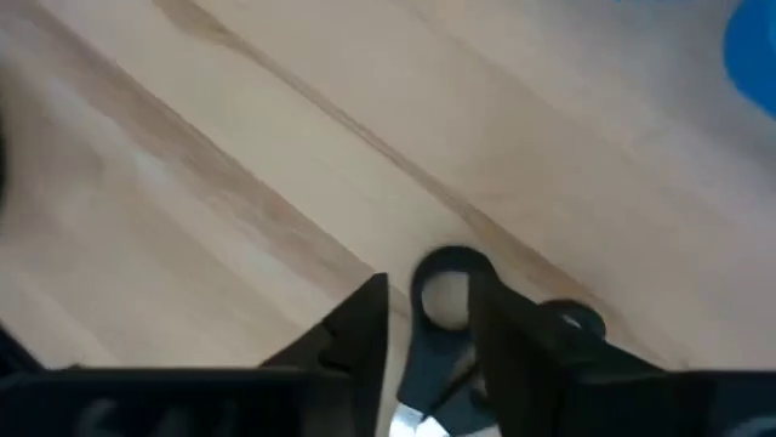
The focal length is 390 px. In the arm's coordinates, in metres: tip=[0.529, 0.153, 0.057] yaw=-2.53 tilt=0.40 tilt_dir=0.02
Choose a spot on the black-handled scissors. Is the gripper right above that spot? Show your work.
Black-handled scissors: at (434, 407)
Going straight down, the gripper lands at: (453, 256)
Gap right in the picture ≈ -0.005 m
Gap up in the picture ≈ -0.061 m
Picture right, in the arm's axes = (cos(yaw), sin(yaw)) = (cos(-2.53), sin(-2.53)) = (-0.819, -0.574)
Picture up, in the arm's axes = (-sin(yaw), cos(yaw)) = (0.574, -0.819)
Move = gap right × picture right + gap up × picture up = -0.005 × (-0.819, -0.574) + (-0.061) × (0.574, -0.819) = (-0.031, 0.053) m
Goal = tip + move = (0.529, 0.153) + (-0.031, 0.053) = (0.498, 0.206) m
Length of the move = √((-0.031)² + 0.053²) = 0.061 m
Lined up (within 0.02 m)? 0.061 ≥ 0.02, so no
